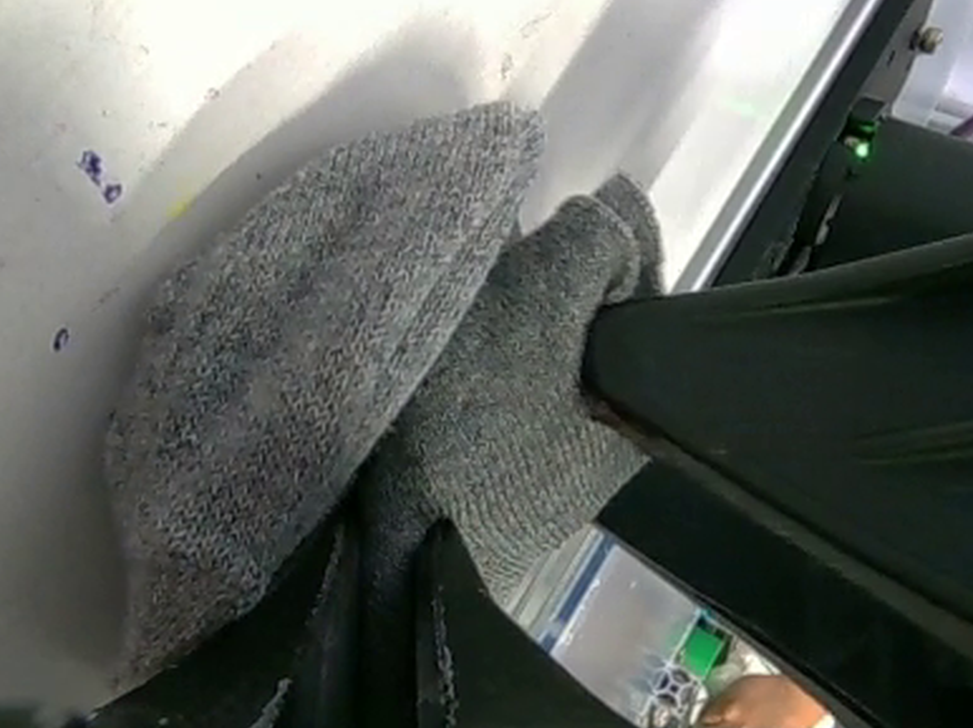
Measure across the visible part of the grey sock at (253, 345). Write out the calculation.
Actual span ≈ 2.9 cm
Edge pixels: (165, 285), (381, 434)
Span in pixels = √((381 - 165)² + (434 - 285)²) = 262 px
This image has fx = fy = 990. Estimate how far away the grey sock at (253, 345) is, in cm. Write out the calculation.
Depth = focal length · actual span / span in pixels = 990 · 2.9 / 262 = 11.0 cm
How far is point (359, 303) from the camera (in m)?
0.108
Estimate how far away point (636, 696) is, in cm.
64.5
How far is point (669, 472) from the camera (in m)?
0.184
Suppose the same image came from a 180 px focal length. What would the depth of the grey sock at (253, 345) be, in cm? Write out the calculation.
Depth = focal length · actual span / span in pixels = 180 · 2.9 / 262 = 2.0 cm
